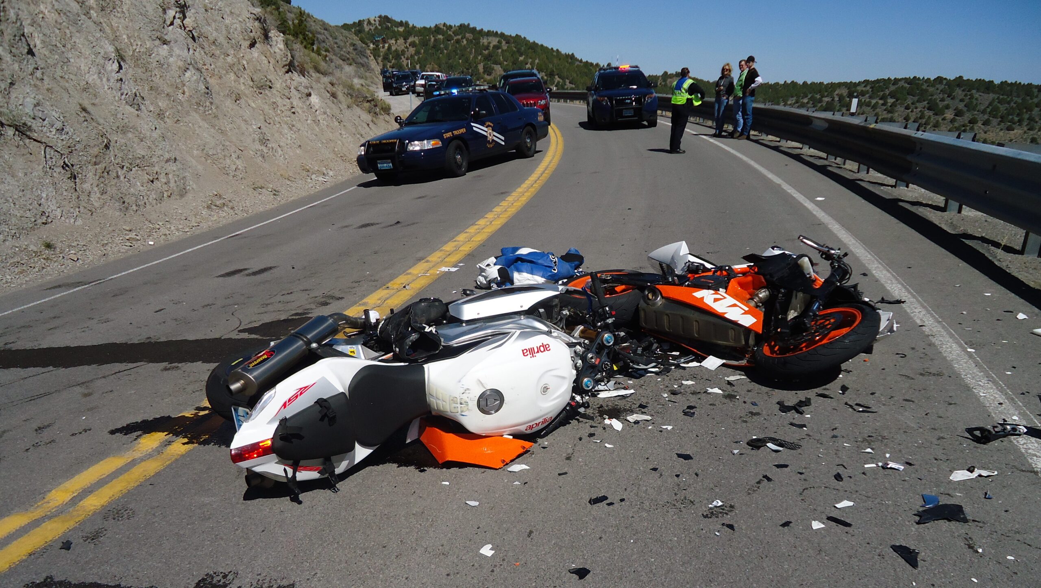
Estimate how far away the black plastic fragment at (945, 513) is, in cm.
311.9
